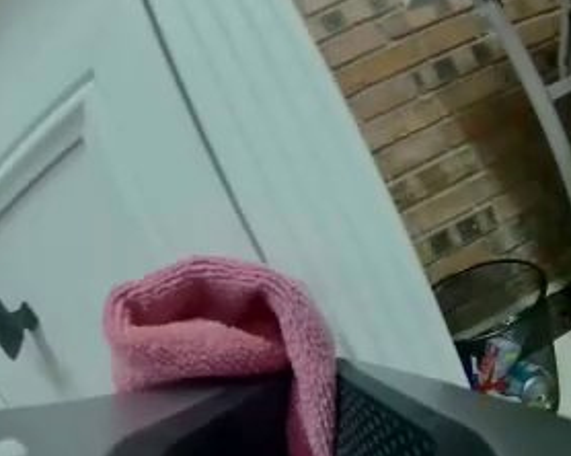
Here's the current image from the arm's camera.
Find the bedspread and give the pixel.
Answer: not visible
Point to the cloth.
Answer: (x=245, y=346)
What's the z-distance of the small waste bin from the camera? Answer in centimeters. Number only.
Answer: 55.7
